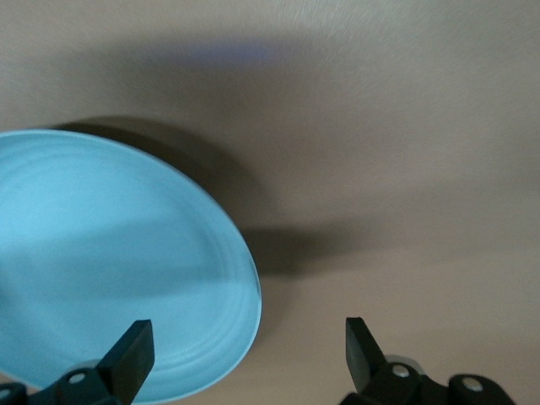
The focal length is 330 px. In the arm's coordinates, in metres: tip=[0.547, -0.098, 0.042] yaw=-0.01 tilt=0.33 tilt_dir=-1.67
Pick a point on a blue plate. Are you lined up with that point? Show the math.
Blue plate: at (113, 240)
Going straight down, the gripper lands at: (255, 276)
Gap right in the picture ≈ -0.088 m
Gap up in the picture ≈ 0.018 m
Picture right, in the arm's axes = (cos(yaw), sin(yaw)) = (cos(-0.01), sin(-0.01)) = (1.000, -0.010)
Picture up, in the arm's axes = (-sin(yaw), cos(yaw)) = (0.010, 1.000)
Move = gap right × picture right + gap up × picture up = -0.088 × (1.000, -0.010) + 0.018 × (0.010, 1.000) = (-0.088, 0.019) m
New position = tip + move = (0.547, -0.098) + (-0.088, 0.019) = (0.459, -0.079) m
Length of the move = √((-0.088)² + 0.019²) = 0.090 m
Lined up (within 0.02 m)? 0.090 ≥ 0.02, so no
